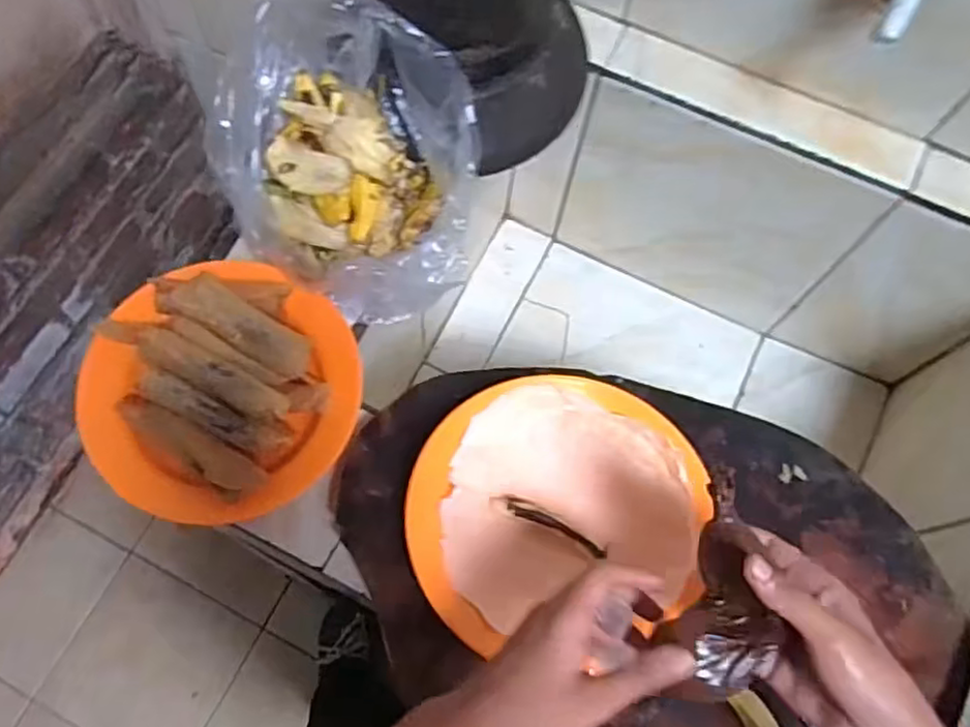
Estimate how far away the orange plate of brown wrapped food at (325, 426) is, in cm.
52.9
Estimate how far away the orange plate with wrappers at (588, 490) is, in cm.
49.6
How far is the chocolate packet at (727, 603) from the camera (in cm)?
37.2
